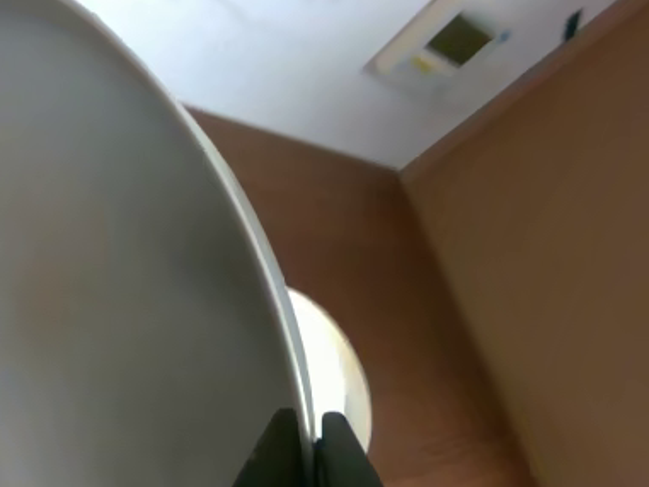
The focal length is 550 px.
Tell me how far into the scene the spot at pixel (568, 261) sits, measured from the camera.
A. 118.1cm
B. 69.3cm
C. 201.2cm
B.

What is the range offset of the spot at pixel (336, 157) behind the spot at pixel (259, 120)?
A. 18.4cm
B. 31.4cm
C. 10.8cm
C.

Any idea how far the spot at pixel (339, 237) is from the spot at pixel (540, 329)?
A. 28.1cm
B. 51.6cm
A.

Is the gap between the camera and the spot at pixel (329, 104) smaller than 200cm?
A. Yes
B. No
A.

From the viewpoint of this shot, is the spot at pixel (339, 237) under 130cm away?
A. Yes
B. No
A.

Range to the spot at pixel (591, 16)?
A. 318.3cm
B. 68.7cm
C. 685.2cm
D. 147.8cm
B.

